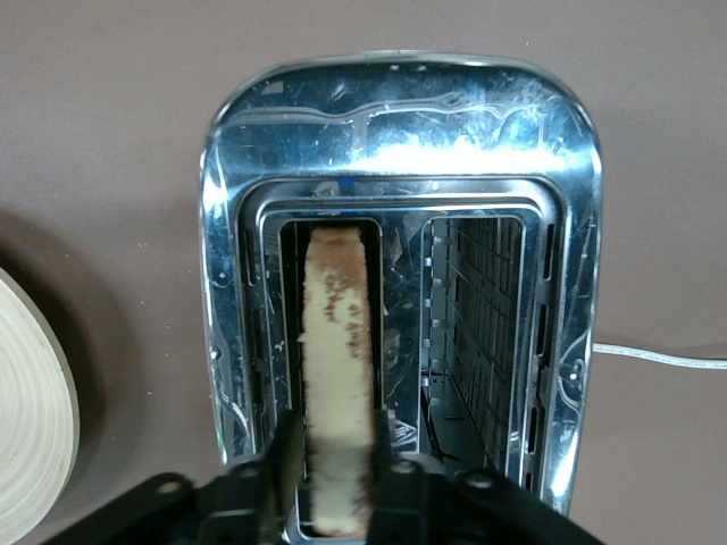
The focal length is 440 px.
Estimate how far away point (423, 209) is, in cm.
15.9
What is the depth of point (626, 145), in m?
0.326
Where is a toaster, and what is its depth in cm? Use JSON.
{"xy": [460, 159], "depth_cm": 15.3}
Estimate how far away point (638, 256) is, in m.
0.346
